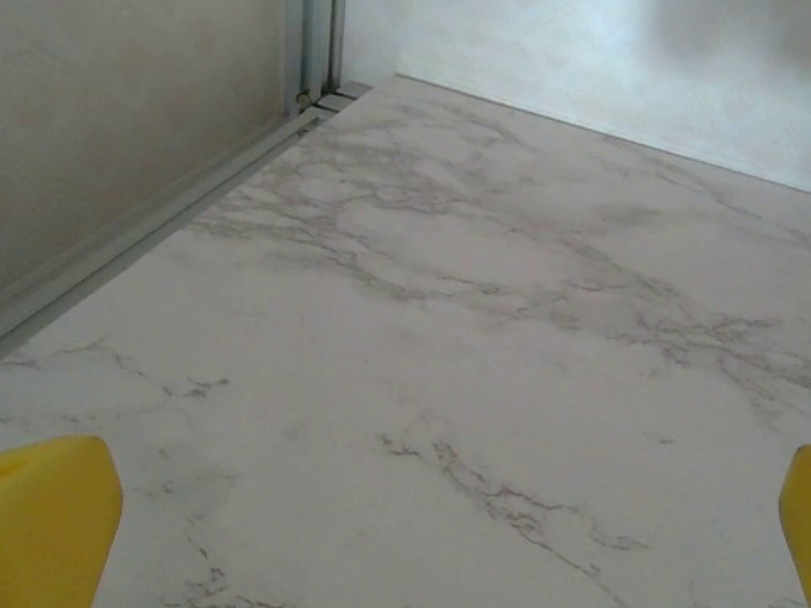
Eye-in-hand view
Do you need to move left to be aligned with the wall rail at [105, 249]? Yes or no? Yes.
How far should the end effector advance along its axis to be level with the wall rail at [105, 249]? Around 21.2 centimetres.
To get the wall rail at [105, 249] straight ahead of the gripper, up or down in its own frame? Down.
